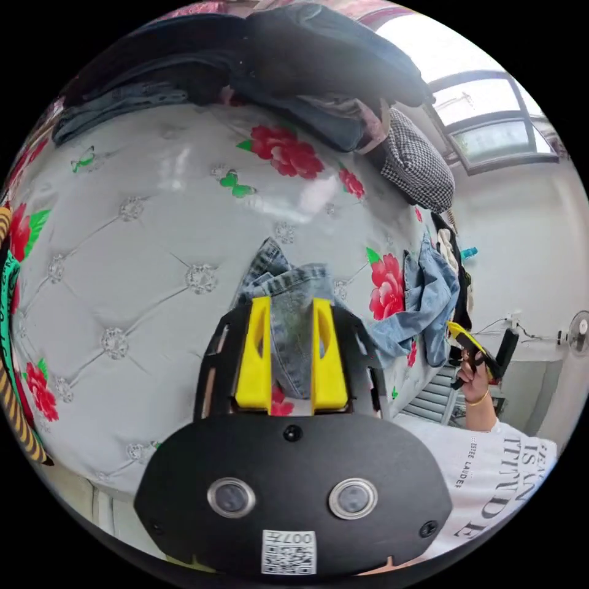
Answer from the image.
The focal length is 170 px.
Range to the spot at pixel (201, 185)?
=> 16.6cm from the camera.
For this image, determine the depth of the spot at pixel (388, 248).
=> That's 37.4cm.
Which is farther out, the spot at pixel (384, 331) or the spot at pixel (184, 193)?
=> The spot at pixel (384, 331).
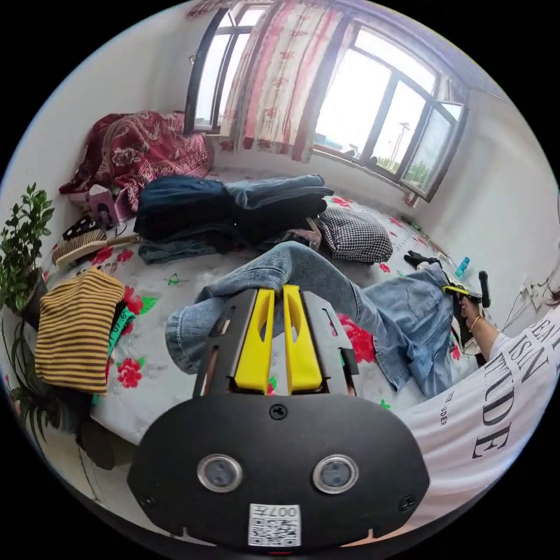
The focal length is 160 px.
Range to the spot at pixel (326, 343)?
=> 7.8cm from the camera.
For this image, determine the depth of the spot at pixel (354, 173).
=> That's 140.5cm.
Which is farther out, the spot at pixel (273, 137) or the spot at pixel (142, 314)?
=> The spot at pixel (273, 137).
